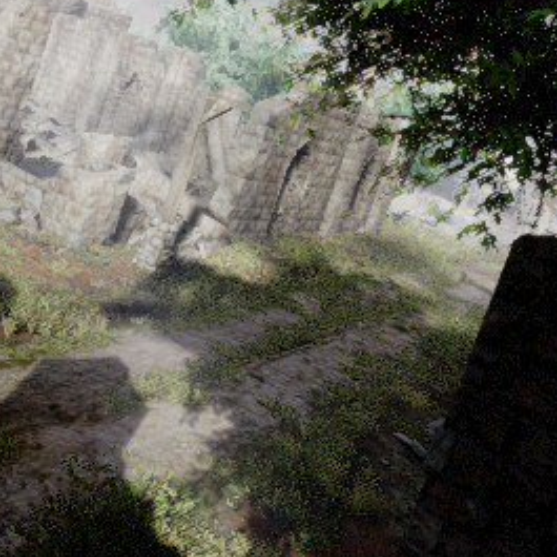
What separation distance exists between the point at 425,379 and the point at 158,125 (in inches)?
842

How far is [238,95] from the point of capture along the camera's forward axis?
36.6m

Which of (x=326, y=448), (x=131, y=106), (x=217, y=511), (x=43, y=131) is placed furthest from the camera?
(x=131, y=106)

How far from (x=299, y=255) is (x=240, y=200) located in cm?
273

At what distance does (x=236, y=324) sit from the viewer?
49.7ft

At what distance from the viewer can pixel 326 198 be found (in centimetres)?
2842

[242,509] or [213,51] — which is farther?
[213,51]

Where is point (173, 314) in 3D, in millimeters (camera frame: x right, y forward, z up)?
(-2266, 14734, -672)

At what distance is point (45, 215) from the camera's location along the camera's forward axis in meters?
17.4

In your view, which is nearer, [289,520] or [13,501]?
[13,501]

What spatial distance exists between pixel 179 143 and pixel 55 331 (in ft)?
71.6

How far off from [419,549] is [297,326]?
380 inches

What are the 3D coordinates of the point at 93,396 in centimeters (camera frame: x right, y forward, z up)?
(-275, 1040, -165)

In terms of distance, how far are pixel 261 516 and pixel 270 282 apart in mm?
10430

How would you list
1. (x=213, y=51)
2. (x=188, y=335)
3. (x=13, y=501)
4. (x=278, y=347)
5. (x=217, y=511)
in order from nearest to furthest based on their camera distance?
(x=13, y=501)
(x=217, y=511)
(x=188, y=335)
(x=278, y=347)
(x=213, y=51)

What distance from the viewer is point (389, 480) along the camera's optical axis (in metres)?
11.4

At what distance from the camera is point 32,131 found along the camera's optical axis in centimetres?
2726

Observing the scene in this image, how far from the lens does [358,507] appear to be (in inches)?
401

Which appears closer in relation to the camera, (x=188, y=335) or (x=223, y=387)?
(x=223, y=387)

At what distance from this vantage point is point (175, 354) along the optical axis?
1270 cm

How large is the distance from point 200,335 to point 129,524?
625 centimetres

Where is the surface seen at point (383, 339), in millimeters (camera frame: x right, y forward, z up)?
(2573, 17507, -1372)

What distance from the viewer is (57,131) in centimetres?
2962
